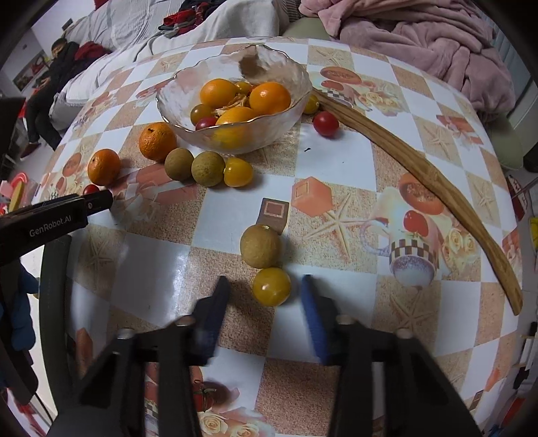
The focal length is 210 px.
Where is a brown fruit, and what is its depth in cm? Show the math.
Position in the image: (260, 241)
Edges: (260, 224), (260, 268)
Span in the image = 268 - 224 = 44 px
True span ≈ 2.5 cm
Distance from the camera = focal length * true span / span in the image = 210 * 2.5 / 44 = 11.9 cm
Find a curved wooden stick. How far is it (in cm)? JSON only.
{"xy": [398, 149], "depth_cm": 14.5}
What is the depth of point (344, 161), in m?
0.15
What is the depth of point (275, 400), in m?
0.10
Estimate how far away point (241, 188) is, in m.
0.15
